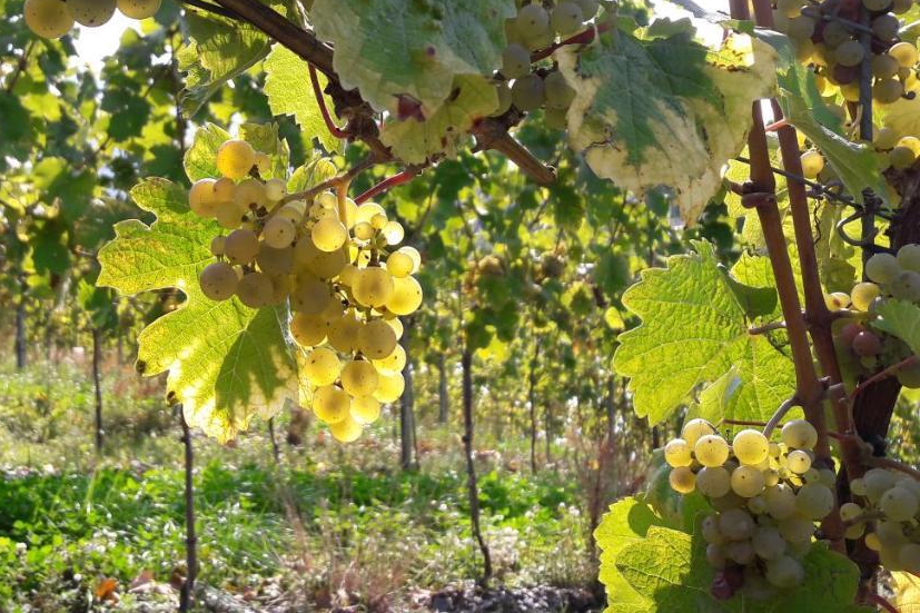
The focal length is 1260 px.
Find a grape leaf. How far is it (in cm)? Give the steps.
Location: (199, 329)
Edges: (142, 181), (245, 426)
Size in the image = √((245 - 142)² + (426 - 181)²) = 266 px
Real size ≈ 11.5 cm
Distance = focal length · real size / size in the image = 1260 · 11.5 / 266 = 54.5 cm
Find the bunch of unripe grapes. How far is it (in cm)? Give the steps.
Location: (315, 279)
Edges: (221, 146), (397, 396)
Size in the image = √((397 - 221)² + (396 - 146)²) = 306 px
Real size ≈ 12.0 cm
Distance = focal length · real size / size in the image = 1260 · 12.0 / 306 = 49.4 cm
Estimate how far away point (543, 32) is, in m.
0.429
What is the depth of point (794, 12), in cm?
65.2
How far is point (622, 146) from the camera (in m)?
0.396
